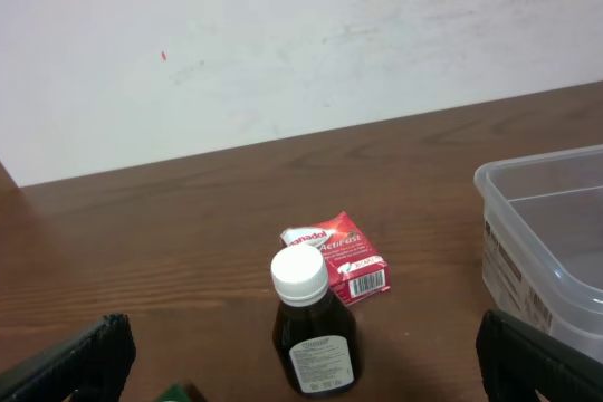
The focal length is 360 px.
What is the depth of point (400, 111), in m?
0.588
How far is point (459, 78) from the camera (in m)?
0.559
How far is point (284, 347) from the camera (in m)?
0.216
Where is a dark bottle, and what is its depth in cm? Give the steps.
Location: (314, 327)
Endpoints: (275, 325), (351, 315)
Apparent span = sqrt((351 - 275)**2 + (325 - 315)**2) = 77 px
Real span ~ 4.7 cm
Depth = focal length * real span / apparent span = 360 * 4.7 / 77 = 22.0 cm
